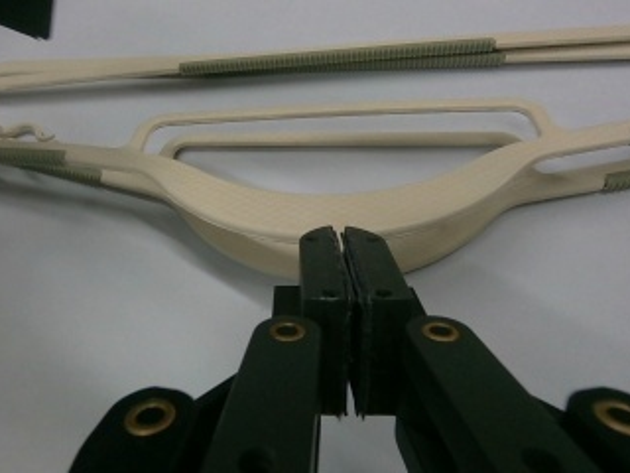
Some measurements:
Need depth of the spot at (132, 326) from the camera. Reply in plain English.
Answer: From the viewpoint of this photo, the spot at (132, 326) is 149 mm away.
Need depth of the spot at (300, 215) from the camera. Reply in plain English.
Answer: From the viewpoint of this photo, the spot at (300, 215) is 121 mm away.
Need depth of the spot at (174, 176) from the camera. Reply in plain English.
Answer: From the viewpoint of this photo, the spot at (174, 176) is 139 mm away.
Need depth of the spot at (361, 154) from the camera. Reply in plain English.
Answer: From the viewpoint of this photo, the spot at (361, 154) is 183 mm away.
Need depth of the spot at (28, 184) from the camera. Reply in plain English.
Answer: From the viewpoint of this photo, the spot at (28, 184) is 191 mm away.
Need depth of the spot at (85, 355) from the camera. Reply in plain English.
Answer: From the viewpoint of this photo, the spot at (85, 355) is 145 mm away.
